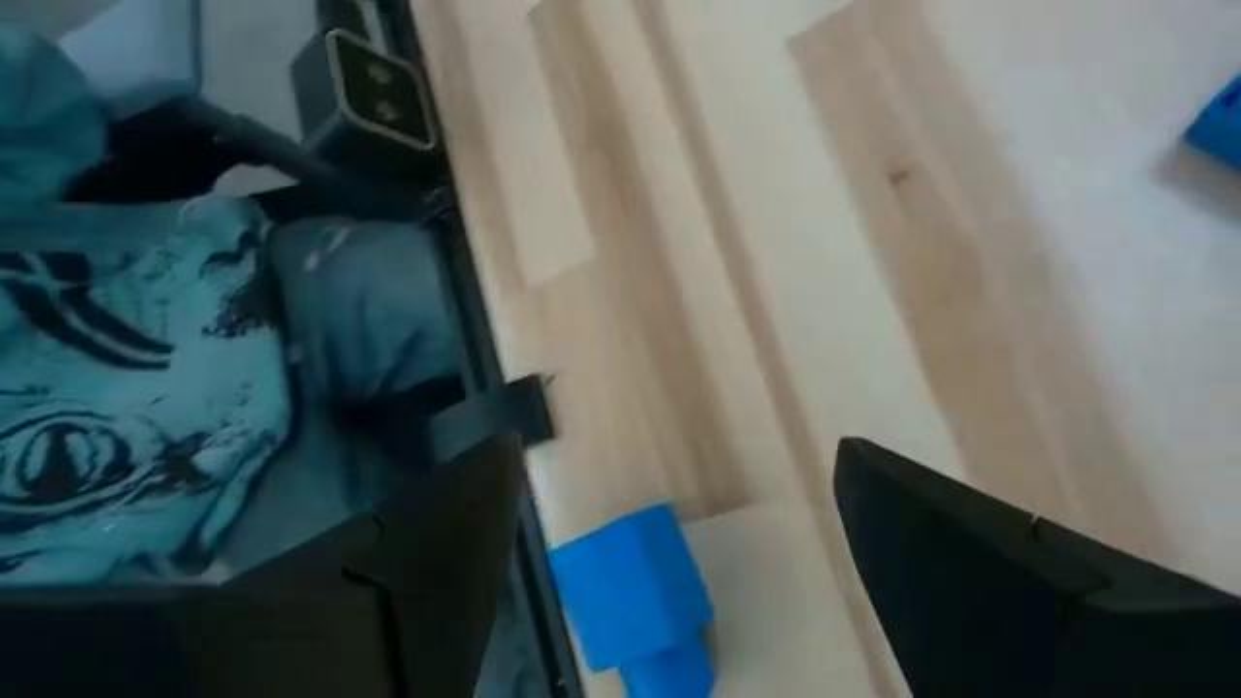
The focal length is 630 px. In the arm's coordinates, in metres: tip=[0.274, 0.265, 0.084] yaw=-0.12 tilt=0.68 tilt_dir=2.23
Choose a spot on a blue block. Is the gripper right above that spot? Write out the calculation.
Blue block: pixel (631, 584)
Where the gripper would land: (812, 441)
Gap right in the image ≈ -0.044 m
Gap up in the image ≈ -0.041 m
Image right, in the arm's axes = (cos(yaw), sin(yaw)) = (cos(-0.12), sin(-0.12)) = (0.993, -0.120)
Image up, in the arm's axes = (-sin(yaw), cos(yaw)) = (0.120, 0.993)
Move = gap right × image right + gap up × image up = -0.044 × (0.993, -0.120) + (-0.041) × (0.120, 0.993) = (-0.049, -0.035) m
Target = tip + move = (0.274, 0.265) + (-0.049, -0.035) = (0.225, 0.230) m
Distance to move = √((-0.049)² + (-0.035)²) = 0.060 m
Lined up (within 0.02 m)? 0.060 ≥ 0.02, so no
